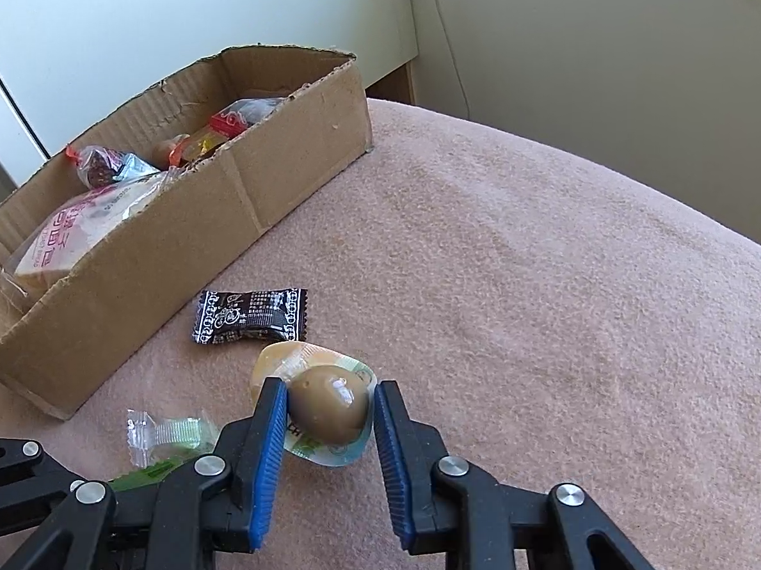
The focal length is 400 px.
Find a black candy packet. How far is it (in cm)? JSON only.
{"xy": [275, 313], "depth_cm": 16.9}
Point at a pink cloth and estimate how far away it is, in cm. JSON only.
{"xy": [577, 327], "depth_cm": 13.7}
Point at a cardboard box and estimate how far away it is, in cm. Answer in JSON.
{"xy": [54, 353], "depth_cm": 14.1}
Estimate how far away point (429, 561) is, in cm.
10.2
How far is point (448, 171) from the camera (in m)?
0.21
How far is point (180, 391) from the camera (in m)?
0.16
